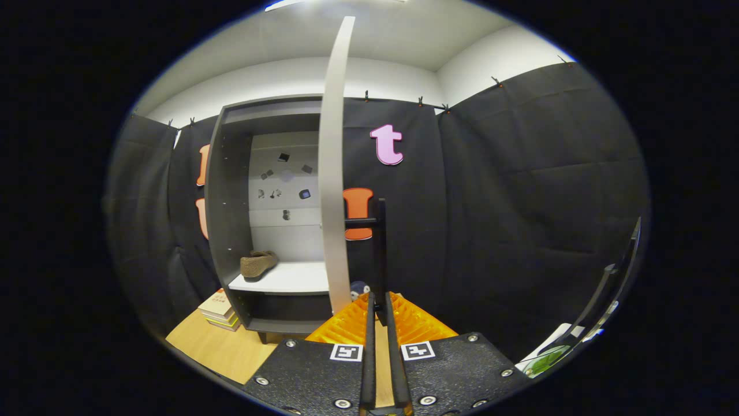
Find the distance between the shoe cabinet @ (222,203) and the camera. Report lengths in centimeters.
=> 42.8 centimeters
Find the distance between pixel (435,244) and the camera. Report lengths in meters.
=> 0.977 meters
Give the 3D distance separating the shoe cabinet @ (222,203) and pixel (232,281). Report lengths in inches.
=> 10.7 inches
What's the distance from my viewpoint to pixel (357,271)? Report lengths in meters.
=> 0.925 meters
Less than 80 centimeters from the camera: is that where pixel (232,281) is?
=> Yes
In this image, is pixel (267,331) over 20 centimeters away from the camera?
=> Yes
